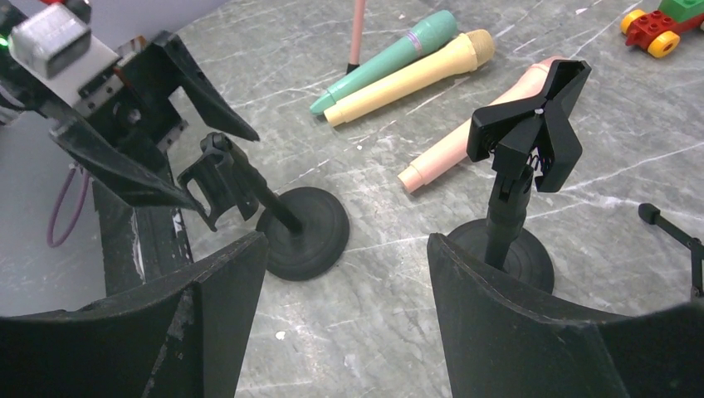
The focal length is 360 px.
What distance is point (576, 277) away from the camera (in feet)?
1.096

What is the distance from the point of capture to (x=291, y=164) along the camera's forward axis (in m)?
0.487

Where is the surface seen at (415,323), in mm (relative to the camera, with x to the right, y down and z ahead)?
(55, 123, 350)

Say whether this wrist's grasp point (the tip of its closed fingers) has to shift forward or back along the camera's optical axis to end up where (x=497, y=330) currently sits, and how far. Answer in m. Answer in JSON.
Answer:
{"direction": "back", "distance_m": 0.074}

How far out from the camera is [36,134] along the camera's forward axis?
2.228ft

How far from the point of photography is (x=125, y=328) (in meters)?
0.062

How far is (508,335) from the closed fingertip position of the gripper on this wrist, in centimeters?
8.7

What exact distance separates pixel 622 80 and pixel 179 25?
81.5 centimetres

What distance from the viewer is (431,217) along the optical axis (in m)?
0.400

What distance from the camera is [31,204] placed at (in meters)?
0.583

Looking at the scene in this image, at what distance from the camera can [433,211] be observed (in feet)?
1.321

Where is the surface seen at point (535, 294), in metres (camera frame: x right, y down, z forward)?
(0.042, 0.023, 0.085)

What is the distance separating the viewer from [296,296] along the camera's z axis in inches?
15.55

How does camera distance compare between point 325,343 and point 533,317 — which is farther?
point 325,343

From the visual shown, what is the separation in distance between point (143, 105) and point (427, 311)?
1.098 ft

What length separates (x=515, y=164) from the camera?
6.69 inches

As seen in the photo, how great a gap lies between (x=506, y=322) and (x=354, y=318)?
31.4 cm

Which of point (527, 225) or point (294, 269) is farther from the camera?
point (294, 269)

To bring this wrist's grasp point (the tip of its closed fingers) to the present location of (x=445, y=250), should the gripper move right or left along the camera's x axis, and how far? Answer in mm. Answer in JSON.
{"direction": "right", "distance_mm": 35}

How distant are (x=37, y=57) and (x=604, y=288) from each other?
1.600 ft

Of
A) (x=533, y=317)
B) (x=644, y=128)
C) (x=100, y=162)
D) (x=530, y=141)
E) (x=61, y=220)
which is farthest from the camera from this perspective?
(x=61, y=220)

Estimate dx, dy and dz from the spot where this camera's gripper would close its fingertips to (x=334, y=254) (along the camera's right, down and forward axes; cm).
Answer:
(-2.1, 4.4, 24.8)

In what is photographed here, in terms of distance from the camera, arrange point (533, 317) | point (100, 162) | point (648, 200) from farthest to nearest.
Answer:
point (648, 200)
point (100, 162)
point (533, 317)

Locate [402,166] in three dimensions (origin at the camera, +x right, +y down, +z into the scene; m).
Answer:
(0.053, -0.038, 0.442)

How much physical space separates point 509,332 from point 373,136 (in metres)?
0.420

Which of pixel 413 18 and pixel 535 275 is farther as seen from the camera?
pixel 413 18

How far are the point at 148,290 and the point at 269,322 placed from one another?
1.066ft
